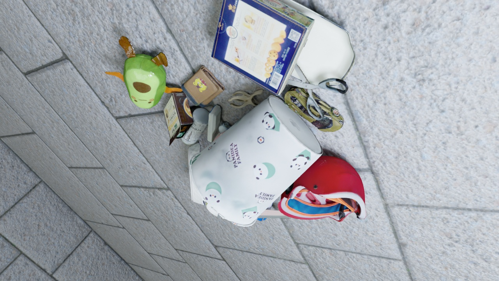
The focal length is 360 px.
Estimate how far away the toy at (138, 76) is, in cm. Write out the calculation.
Endpoints: (121, 36), (174, 92)
Real size ≈ 22.4 cm
Apparent size = √((174 - 121)² + (92 - 36)²) = 77 px
Depth = focal length · real size / apparent size = 360 · 22.4 / 77 = 104.7 cm
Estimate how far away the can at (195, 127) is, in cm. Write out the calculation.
Endpoints: (204, 108), (188, 145)
Real size ≈ 12.5 cm
Apparent size = √((204 - 188)² + (145 - 108)²) = 40 px
Depth = focal length · real size / apparent size = 360 · 12.5 / 40 = 112.5 cm
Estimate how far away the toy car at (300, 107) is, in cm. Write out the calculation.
Endpoints: (288, 90), (340, 128)
Real size ≈ 15.4 cm
Apparent size = √((340 - 288)² + (128 - 90)²) = 64 px
Depth = focal length · real size / apparent size = 360 · 15.4 / 64 = 86.6 cm
